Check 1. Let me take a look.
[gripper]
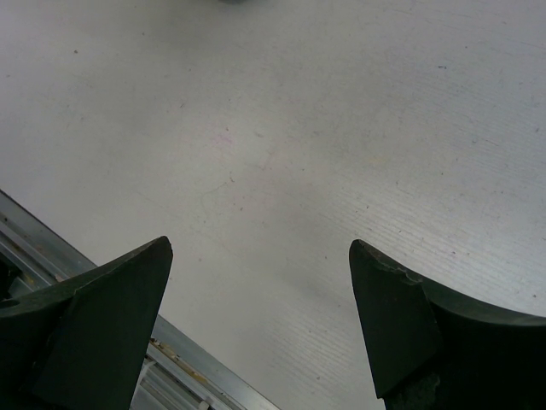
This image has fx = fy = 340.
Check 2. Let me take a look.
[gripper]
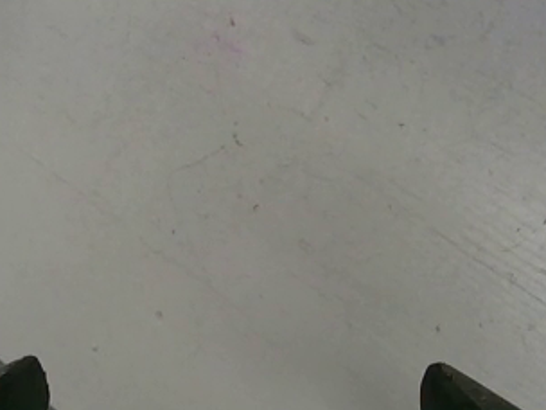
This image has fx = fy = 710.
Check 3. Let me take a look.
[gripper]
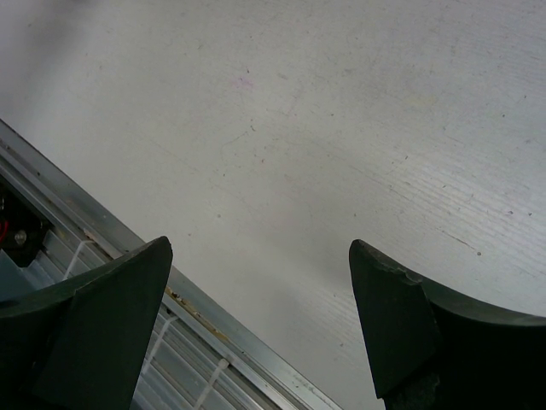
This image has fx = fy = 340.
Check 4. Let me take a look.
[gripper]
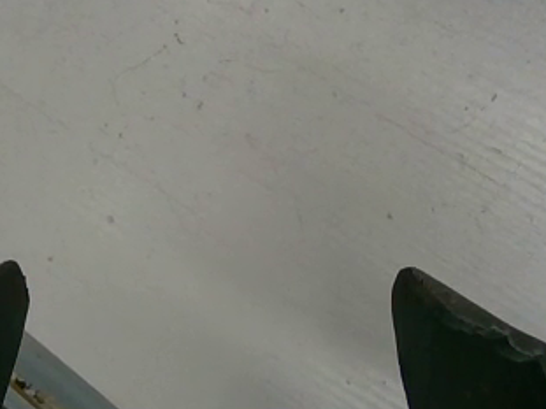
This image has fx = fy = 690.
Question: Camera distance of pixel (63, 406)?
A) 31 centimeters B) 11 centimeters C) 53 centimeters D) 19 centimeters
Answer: A) 31 centimeters

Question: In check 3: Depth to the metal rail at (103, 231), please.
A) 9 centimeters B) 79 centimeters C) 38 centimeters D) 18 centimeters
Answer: C) 38 centimeters

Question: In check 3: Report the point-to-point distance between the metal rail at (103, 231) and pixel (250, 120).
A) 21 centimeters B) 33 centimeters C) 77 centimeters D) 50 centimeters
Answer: A) 21 centimeters

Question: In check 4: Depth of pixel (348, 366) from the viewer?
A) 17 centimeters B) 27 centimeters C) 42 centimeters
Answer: B) 27 centimeters

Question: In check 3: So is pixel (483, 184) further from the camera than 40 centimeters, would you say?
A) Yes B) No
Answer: B) No

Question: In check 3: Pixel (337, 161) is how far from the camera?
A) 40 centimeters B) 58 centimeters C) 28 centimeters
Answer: C) 28 centimeters

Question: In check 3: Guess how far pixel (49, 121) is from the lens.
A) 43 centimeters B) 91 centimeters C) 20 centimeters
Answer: A) 43 centimeters

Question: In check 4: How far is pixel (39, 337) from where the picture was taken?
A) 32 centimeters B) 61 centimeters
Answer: A) 32 centimeters

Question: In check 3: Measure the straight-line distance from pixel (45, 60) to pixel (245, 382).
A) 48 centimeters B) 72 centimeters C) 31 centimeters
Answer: A) 48 centimeters

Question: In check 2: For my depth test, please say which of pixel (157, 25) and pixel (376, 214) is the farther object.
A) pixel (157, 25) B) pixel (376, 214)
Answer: A) pixel (157, 25)

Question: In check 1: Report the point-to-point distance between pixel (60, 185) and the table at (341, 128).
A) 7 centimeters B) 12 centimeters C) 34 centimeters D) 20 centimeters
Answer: C) 34 centimeters

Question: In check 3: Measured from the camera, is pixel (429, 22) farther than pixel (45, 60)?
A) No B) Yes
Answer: A) No

